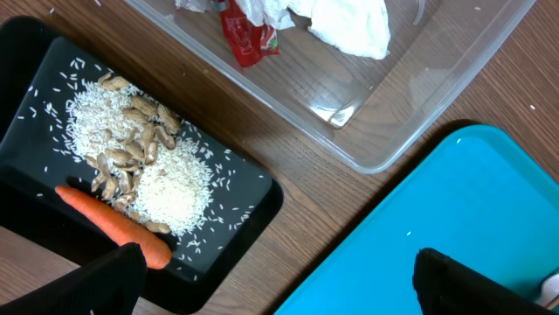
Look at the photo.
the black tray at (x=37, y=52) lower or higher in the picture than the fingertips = Higher.
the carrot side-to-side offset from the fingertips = 0.17 meters left.
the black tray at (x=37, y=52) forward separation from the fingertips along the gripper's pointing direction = 0.20 meters.
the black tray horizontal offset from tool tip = 0.22 meters left.
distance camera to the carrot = 0.29 meters.
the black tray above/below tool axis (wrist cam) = 0.05 meters up.
